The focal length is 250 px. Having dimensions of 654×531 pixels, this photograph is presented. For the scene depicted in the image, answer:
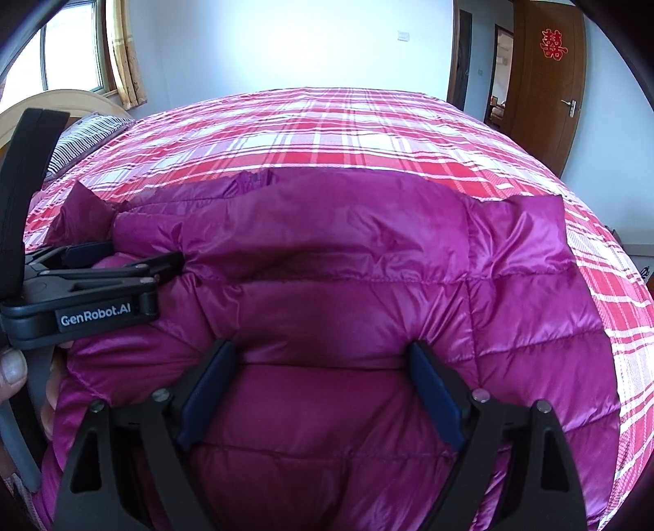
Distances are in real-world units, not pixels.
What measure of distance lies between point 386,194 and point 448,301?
62 millimetres

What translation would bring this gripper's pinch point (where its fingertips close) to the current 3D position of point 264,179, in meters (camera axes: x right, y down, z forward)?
(-0.034, -0.095, 0.009)

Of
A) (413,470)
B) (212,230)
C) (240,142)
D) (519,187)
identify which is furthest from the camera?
(240,142)

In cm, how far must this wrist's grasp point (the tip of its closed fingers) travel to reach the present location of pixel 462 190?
22.6

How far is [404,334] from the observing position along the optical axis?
10.5cm

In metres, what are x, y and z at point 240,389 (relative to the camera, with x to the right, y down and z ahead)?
(-0.033, 0.046, 0.092)

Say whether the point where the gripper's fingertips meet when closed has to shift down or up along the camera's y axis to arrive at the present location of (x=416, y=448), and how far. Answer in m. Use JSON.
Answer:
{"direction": "down", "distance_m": 0.027}

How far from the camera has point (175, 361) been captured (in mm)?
97

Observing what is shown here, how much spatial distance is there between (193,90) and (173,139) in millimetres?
1865

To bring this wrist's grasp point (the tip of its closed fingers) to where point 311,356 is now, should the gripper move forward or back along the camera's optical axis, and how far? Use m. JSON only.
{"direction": "back", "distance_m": 0.025}

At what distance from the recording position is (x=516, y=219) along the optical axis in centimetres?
12.0

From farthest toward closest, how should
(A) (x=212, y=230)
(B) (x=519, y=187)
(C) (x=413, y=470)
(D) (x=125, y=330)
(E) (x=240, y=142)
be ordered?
(E) (x=240, y=142), (B) (x=519, y=187), (A) (x=212, y=230), (D) (x=125, y=330), (C) (x=413, y=470)

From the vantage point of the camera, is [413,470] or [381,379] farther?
[381,379]

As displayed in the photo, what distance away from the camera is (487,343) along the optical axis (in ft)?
0.333

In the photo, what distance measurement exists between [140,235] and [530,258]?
10.26 inches

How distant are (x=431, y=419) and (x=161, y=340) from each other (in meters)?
0.120

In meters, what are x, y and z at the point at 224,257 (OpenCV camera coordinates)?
(-0.047, -0.010, 0.116)

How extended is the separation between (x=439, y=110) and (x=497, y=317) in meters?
0.737

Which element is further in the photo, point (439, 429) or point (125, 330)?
point (125, 330)

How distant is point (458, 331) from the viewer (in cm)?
10.7

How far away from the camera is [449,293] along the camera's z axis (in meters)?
0.114

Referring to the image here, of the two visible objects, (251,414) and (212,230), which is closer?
(251,414)

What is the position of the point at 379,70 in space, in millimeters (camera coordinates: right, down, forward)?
(481, -1666, 1442)

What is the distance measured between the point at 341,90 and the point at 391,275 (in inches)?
38.87

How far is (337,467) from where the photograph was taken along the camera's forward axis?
7.0 centimetres

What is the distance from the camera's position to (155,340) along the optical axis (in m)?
0.097

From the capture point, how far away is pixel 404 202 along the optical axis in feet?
0.378
